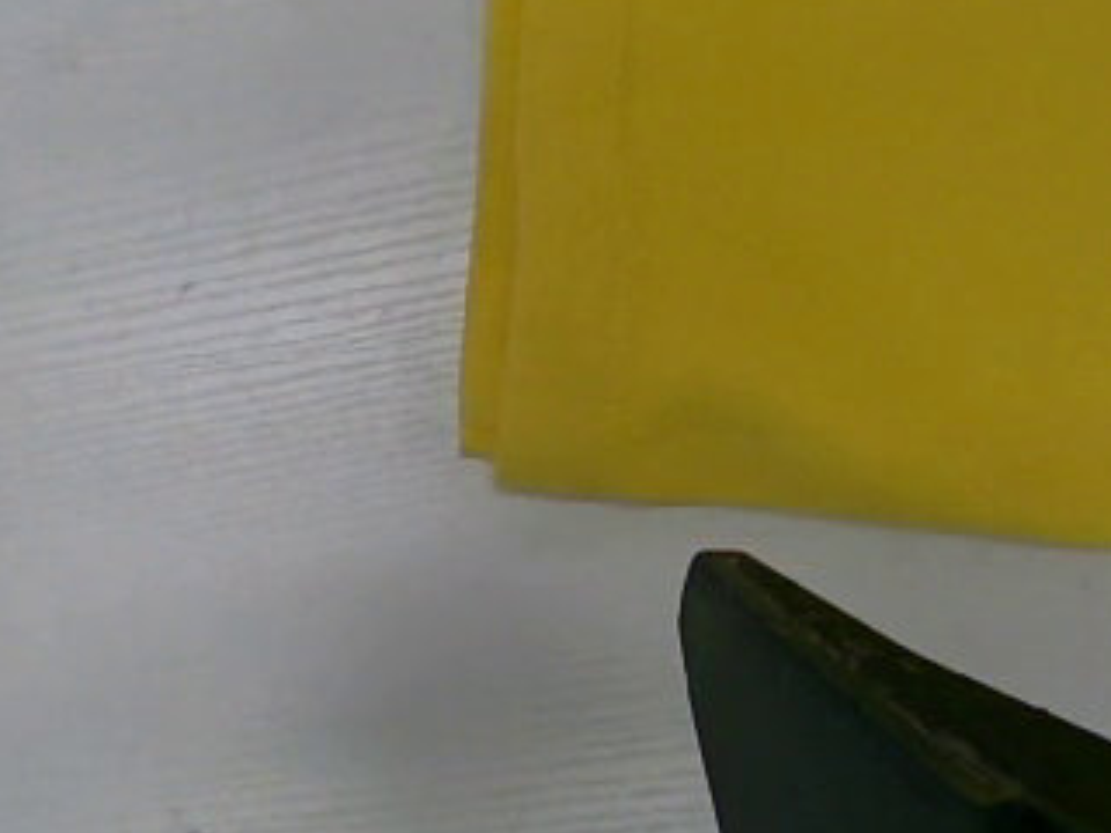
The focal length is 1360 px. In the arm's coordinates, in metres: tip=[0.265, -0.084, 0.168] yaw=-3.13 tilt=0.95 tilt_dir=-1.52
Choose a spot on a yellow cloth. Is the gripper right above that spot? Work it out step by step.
Yellow cloth: pixel (987, 126)
Going straight down, the gripper lands at: (382, 537)
Gap right in the image ≈ 0.128 m
Gap up in the image ≈ 0.088 m
Image right, in the arm's axes = (cos(yaw), sin(yaw)) = (cos(-3.13), sin(-3.13)) = (-1.000, -0.012)
Image up, in the arm's axes = (-sin(yaw), cos(yaw)) = (0.012, -1.000)
Move = gap right · image right + gap up · image up = 0.128 · (-1.000, -0.012) + 0.088 · (0.012, -1.000) = (-0.127, -0.090) m
New position = tip + move = (0.265, -0.084) + (-0.127, -0.090) = (0.138, -0.174) m
Distance to move = √((-0.127)² + (-0.090)²) = 0.156 m
Lined up (within 0.02 m)? 0.156 ≥ 0.02, so no
